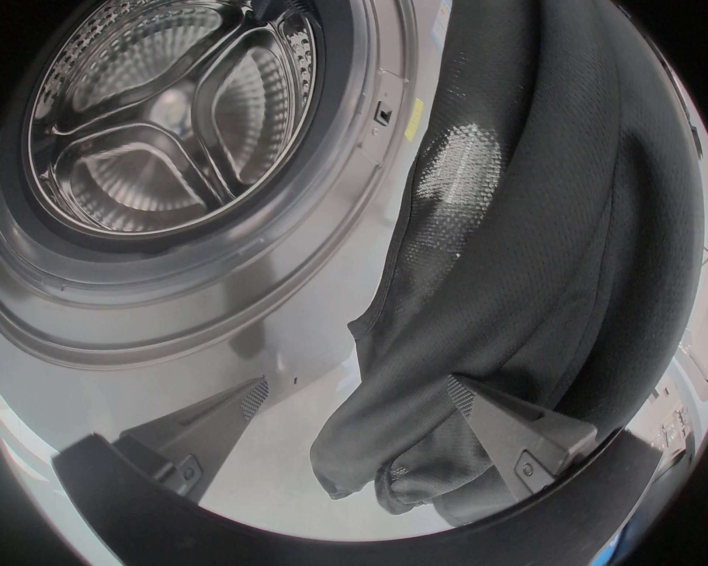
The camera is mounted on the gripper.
distance camera the point at [332, 191] 7.0 inches
Which of the point at [194, 329] and the point at [220, 189] is at the front, depth-wise? The point at [194, 329]
How far does the point at [335, 228] sit from the point at [220, 189]? 12.2 inches
Roughly how far is the point at [332, 191] from the point at [205, 374] in the actual scene? 9.2 inches
